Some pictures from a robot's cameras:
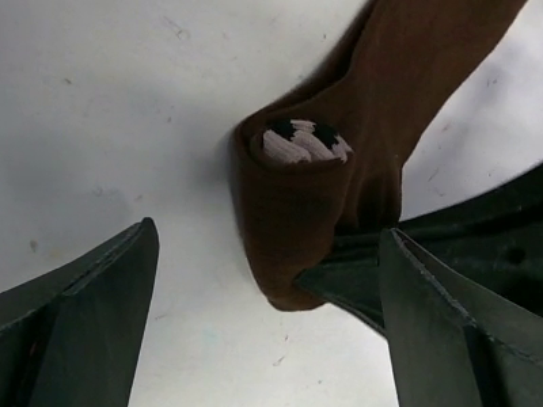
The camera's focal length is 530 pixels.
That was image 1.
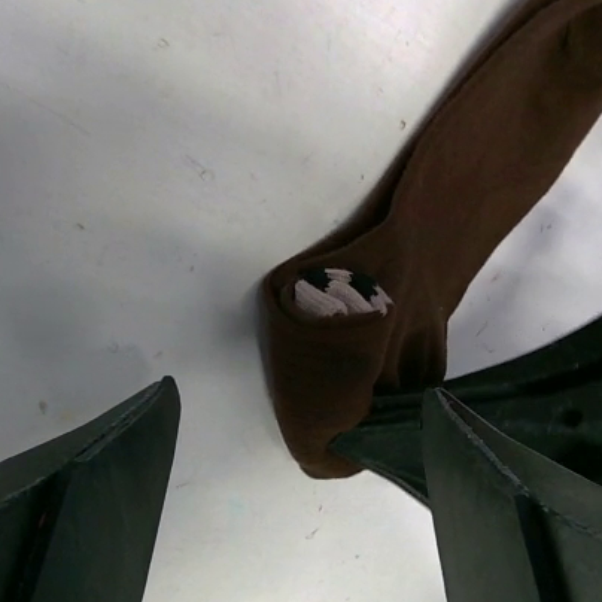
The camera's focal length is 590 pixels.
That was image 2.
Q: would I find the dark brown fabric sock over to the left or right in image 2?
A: right
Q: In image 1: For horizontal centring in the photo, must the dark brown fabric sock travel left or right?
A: left
